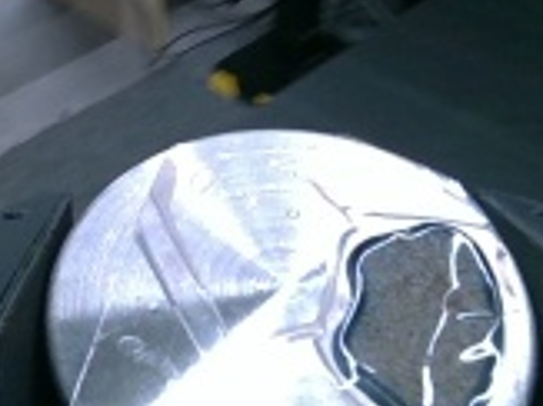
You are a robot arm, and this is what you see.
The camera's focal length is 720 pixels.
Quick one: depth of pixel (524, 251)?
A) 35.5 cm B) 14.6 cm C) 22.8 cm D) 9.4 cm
D)
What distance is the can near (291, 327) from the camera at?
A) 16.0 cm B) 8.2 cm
B)
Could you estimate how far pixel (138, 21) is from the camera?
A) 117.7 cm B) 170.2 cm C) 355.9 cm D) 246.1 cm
B)
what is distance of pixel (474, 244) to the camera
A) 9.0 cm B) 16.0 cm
A)
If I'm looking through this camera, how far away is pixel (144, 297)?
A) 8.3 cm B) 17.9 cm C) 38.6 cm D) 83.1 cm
A)
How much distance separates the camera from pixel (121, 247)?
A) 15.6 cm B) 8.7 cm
B)
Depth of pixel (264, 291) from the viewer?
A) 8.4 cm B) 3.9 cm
A)
